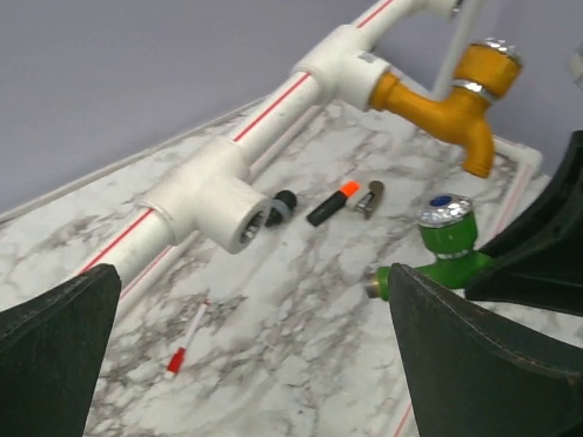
### Which way, left or right, would the mustard-orange faucet travel in the picture if someone kicked it straight at the fitting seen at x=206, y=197?
[A] left
[B] right
A

### Which direction, left or right from the camera's perspective, does the fitting travel if someone pushes it directly toward the mustard-orange faucet?
[A] right
[B] left
A

